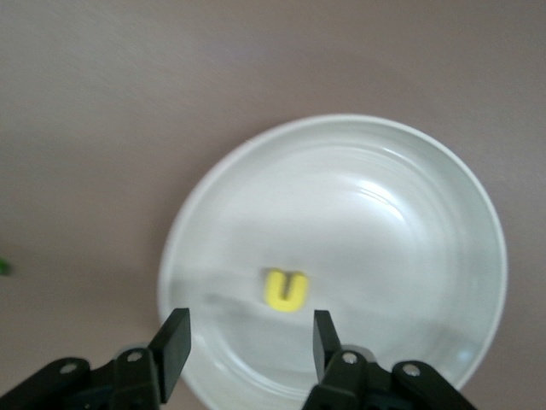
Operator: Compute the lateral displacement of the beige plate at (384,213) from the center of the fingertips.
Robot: right: 3.1 in
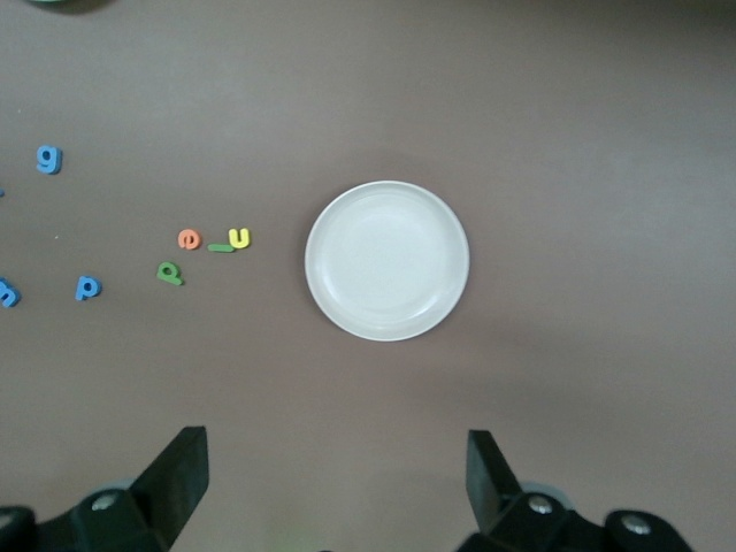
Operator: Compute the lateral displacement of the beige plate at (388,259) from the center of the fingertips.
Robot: right: 1.4 in
